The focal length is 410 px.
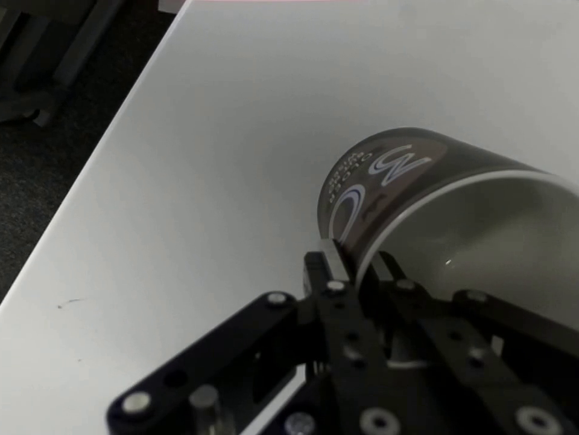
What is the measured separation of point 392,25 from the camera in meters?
0.30

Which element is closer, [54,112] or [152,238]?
[152,238]

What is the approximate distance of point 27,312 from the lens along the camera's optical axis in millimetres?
325

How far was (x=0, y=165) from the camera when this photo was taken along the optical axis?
1100 millimetres

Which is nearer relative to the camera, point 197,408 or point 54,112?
point 197,408

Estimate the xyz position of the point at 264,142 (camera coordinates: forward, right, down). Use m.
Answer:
(0.316, -0.020, -0.057)

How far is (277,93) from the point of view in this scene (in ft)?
1.00

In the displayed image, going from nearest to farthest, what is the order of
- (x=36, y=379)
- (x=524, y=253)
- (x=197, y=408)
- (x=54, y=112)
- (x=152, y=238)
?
(x=197, y=408) < (x=524, y=253) < (x=152, y=238) < (x=36, y=379) < (x=54, y=112)

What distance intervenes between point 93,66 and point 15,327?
924mm

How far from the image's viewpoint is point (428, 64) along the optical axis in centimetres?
31.9

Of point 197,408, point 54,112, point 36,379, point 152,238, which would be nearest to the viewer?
point 197,408

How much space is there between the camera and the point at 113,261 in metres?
0.33

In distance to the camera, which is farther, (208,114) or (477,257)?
(208,114)

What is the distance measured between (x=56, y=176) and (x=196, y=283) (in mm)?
998

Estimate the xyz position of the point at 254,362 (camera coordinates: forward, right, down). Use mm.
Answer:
(103, -9, 36)

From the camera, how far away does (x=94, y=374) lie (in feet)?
1.17

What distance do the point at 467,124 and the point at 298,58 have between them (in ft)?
0.49

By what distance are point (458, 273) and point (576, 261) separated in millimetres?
55

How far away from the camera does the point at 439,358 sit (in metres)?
0.09

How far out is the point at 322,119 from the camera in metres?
0.32

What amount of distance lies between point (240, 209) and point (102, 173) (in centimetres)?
10.7

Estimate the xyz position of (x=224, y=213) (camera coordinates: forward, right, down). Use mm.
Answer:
(329, -53, -3)

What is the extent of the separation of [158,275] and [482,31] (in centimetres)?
31.6
